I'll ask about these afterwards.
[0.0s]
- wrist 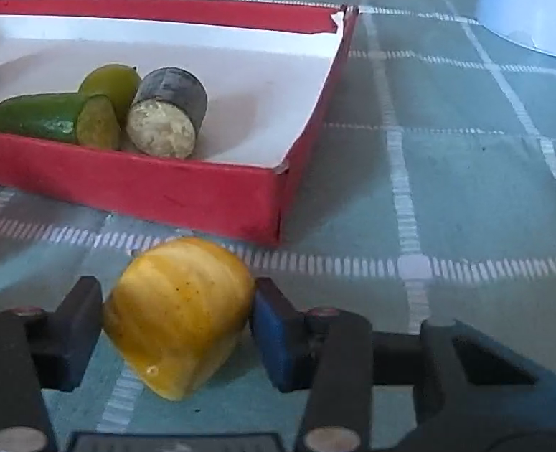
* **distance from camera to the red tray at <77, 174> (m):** 0.201
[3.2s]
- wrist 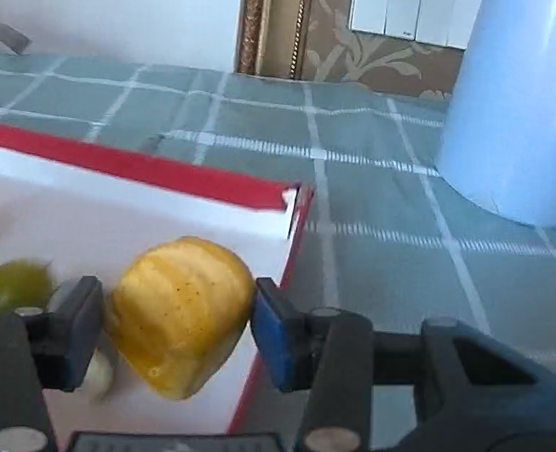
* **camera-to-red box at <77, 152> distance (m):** 0.313
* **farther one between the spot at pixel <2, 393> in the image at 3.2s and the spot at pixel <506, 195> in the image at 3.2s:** spot at pixel <506, 195> in the image at 3.2s
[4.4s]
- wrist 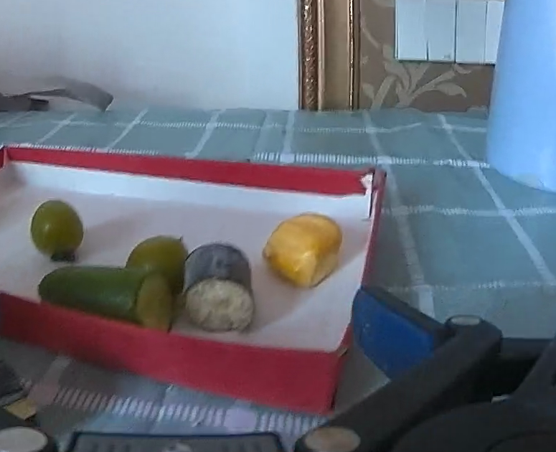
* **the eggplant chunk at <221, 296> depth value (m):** 0.250
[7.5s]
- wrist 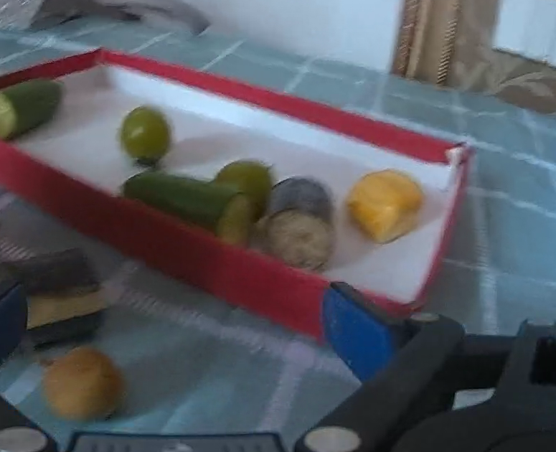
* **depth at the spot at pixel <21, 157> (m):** 0.253
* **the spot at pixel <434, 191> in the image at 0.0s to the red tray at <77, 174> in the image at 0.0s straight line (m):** 0.155
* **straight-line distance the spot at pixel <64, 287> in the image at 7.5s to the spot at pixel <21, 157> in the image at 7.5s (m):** 0.104
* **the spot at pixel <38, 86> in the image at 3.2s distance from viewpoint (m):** 0.462
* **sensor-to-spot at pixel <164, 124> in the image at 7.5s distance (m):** 0.314
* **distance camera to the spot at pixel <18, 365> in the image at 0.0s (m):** 0.072
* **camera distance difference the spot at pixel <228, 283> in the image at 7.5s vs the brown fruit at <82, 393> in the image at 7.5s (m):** 0.069
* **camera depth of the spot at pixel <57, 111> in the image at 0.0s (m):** 0.217
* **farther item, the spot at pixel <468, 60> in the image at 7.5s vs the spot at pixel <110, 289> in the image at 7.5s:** spot at pixel <468, 60> in the image at 7.5s
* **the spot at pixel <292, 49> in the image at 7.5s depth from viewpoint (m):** 0.805
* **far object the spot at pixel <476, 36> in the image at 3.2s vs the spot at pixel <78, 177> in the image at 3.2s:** spot at pixel <476, 36> in the image at 3.2s
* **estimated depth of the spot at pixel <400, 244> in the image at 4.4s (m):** 0.354
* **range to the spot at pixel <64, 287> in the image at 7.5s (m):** 0.187
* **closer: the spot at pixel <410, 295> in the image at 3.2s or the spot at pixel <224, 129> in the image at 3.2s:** spot at pixel <410, 295> in the image at 3.2s
